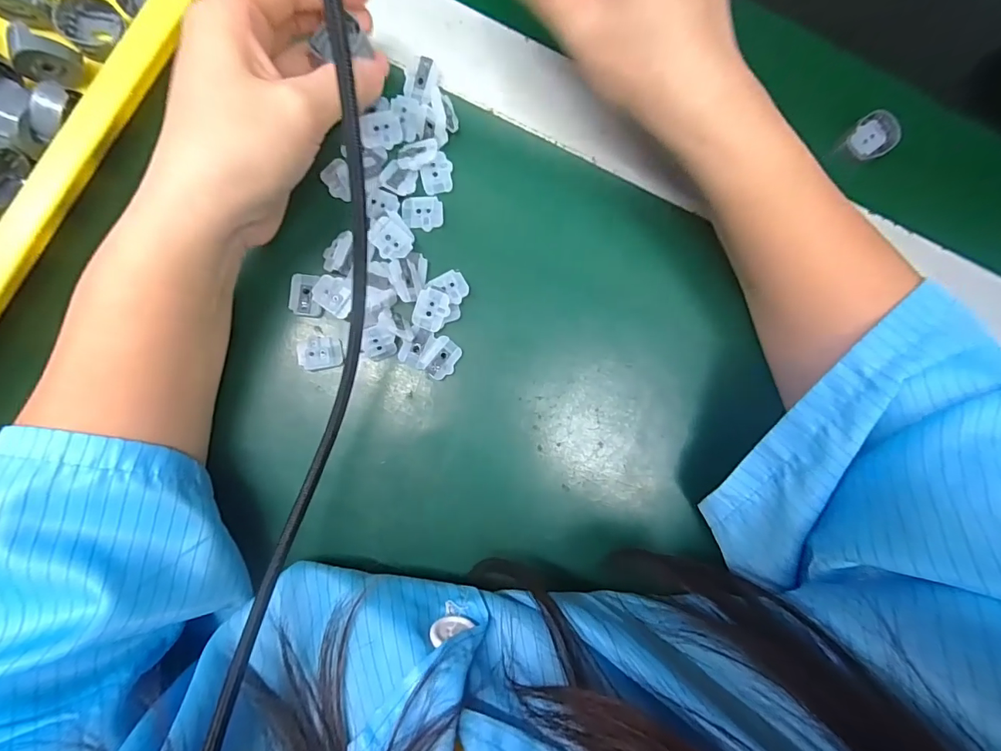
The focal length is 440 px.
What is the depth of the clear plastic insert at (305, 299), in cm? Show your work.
Edge pixels: (306, 274), (306, 317)
True size ~ 2.2 cm
Size in pixels = 317 - 274 = 43 px
Depth = focal length * true size / size in pixels = 440 * 2.2 / 43 = 22.5 cm
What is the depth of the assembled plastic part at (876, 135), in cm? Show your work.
Edge pixels: (849, 152), (898, 120)
True size ~ 3.6 cm
Size in pixels = sqrt((898 - 849)**2 + (152 - 120)**2) = 59 px
Depth = focal length * true size / size in pixels = 440 * 3.6 / 59 = 26.8 cm
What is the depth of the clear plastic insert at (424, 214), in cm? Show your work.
Edge pixels: (401, 214), (443, 214)
True size ~ 2.3 cm
Size in pixels = 443 - 401 = 42 px
Depth = focal length * true size / size in pixels = 440 * 2.3 / 42 = 24.1 cm
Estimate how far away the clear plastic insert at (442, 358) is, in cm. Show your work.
Edge pixels: (451, 340), (429, 377)
True size ~ 2.3 cm
Size in pixels = sqrt((451 - 429)**2 + (377 - 340)**2) = 43 px
Depth = focal length * true size / size in pixels = 440 * 2.3 / 43 = 23.5 cm
